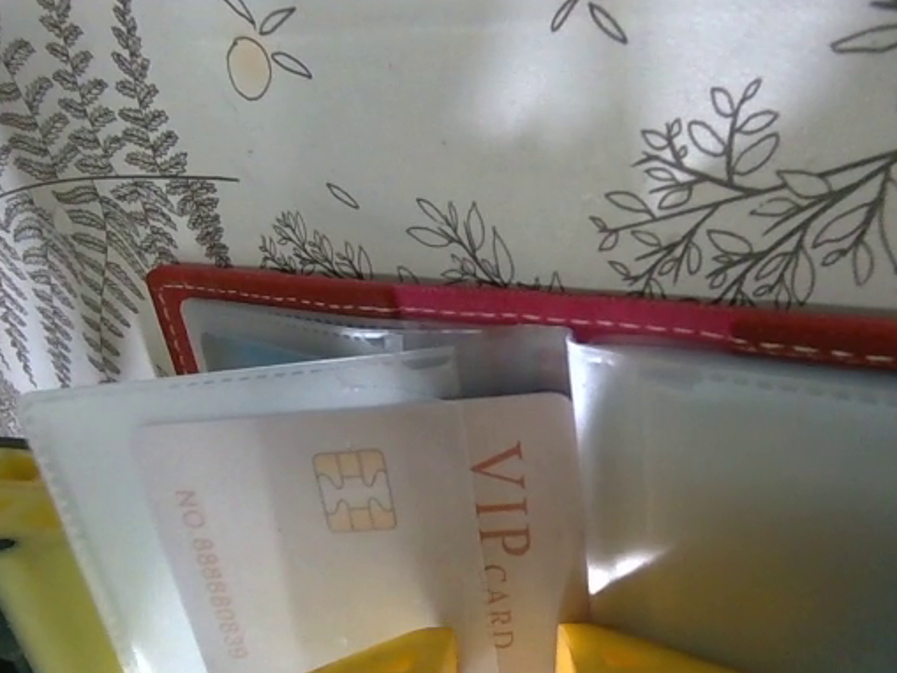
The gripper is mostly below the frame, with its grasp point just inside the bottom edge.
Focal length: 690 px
> Determine how far the end effector tips are from the white card at (268, 547).
About 0.04 m
> Check whether the red card holder at (675, 330) lies right of the TCP.
Yes
